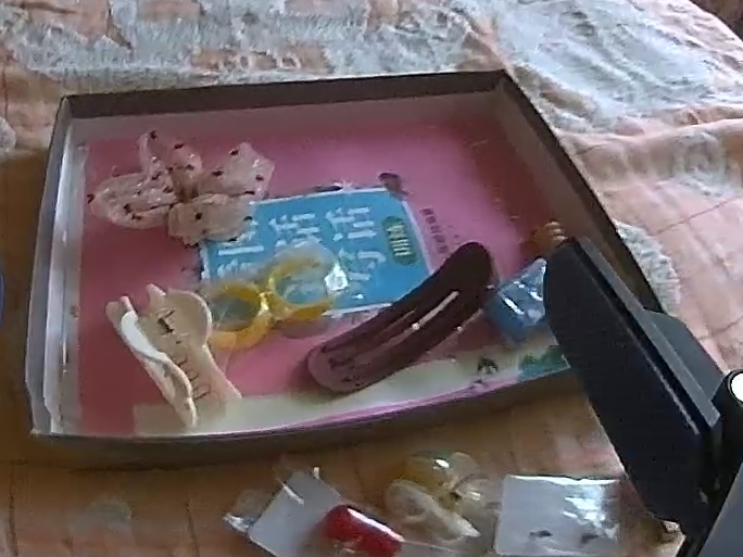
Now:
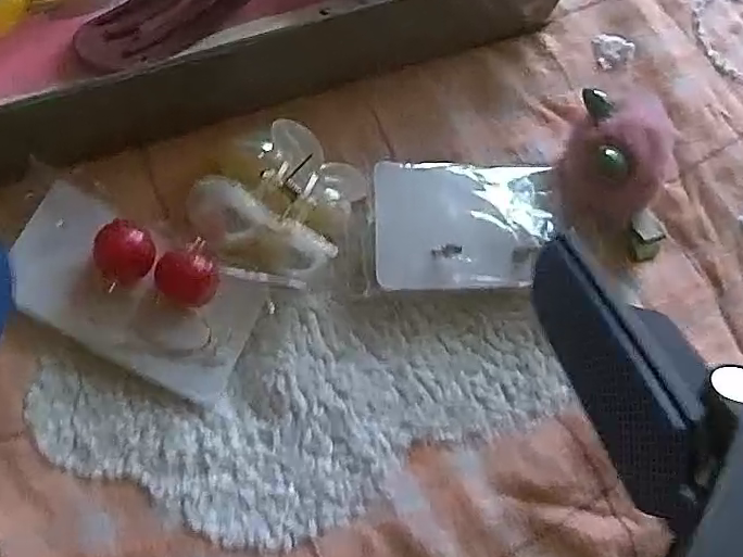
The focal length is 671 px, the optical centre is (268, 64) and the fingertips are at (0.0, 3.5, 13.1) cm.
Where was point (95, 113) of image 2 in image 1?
[328, 434]
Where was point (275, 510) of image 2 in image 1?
out of view
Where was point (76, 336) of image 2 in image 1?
out of view
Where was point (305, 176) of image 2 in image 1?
[465, 486]
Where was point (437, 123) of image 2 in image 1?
[547, 443]
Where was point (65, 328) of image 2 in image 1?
out of view
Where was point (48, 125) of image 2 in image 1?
[295, 438]
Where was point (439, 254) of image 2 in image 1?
[536, 536]
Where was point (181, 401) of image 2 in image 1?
out of view
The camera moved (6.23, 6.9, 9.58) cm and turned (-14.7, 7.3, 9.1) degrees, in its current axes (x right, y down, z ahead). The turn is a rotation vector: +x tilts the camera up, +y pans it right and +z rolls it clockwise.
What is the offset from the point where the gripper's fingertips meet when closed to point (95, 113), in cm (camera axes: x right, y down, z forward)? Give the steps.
Match in image 1: (328, 434)
Lens distortion: too large to triangulate
Depth ≈ 18.5 cm
Right of the camera = (x - centre x) * depth / focal length = (95 - 268) * 18.5 / 671 = -4.8 cm
Down from the camera = (y - centre y) * depth / focal length = (113 - 64) * 18.5 / 671 = 1.4 cm
From the fingertips = (right, down, depth) - fingertips = (-4.8, 1.4, 18.5) - (0.0, 3.5, 13.1) = (-4.8, -2.1, 5.4) cm
Between the fingers? no
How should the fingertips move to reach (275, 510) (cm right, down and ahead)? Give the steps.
Match in image 1: out of view, so can't triangulate
Depth ≈ 14.4 cm
Right of the camera ≈ 0.2 cm
Down from the camera ≈ 11.5 cm
From the fingertips = (right, down, depth) - fingertips = (0.2, 11.5, 14.4) - (0.0, 3.5, 13.1) = (0.2, 8.0, 1.3) cm
Between the fingers? no
